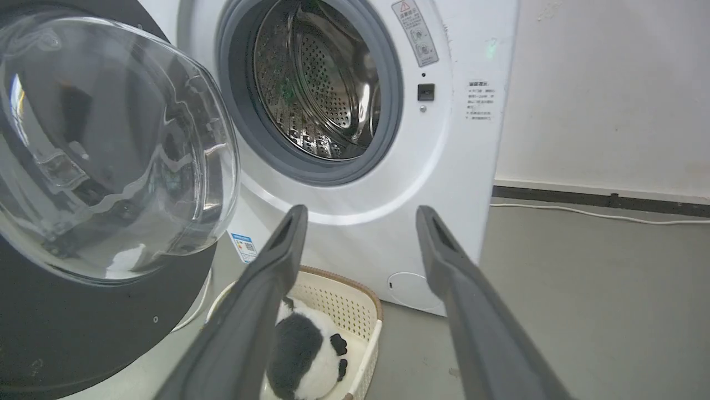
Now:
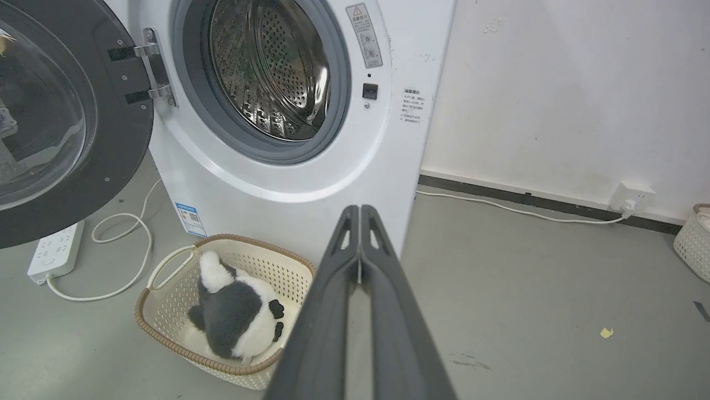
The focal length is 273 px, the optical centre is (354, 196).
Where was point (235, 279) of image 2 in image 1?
[293, 311]
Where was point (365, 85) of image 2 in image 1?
[419, 87]
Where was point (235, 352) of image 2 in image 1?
[298, 395]
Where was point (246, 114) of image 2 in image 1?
[293, 139]
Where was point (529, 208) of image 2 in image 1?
[618, 211]
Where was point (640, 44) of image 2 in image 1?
out of view
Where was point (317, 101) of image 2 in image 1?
[361, 119]
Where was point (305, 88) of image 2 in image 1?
[349, 107]
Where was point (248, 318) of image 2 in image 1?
[309, 355]
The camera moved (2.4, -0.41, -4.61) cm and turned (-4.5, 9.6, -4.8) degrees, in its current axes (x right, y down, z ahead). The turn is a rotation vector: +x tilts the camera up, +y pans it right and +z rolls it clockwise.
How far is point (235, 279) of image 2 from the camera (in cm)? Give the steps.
Same point in image 1: (293, 311)
Lens distortion: small
Without the rotation = (293, 311) rotated by (4.5, -9.6, 4.8) degrees = (236, 285)
Shift in y = 285 − 279 = 6 px, too small to triangulate
Estimated depth ≈ 55.8 cm
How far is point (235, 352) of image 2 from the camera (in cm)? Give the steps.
Same point in image 1: (298, 395)
Lens distortion: small
Without the rotation = (298, 395) rotated by (4.5, -9.6, 4.8) degrees = (237, 366)
Shift in y = 366 − 352 = 14 px
Pixels from centre = 366 − 196 = 170 px
Depth = (focal length × move down − pixels from centre × move ahead) / shift = (273 × (-0.41) − 170 × (-4.61)) / 14 = (-111.93 − (-783.7)) / 14 = 671.77 / 14 = 48.0 cm
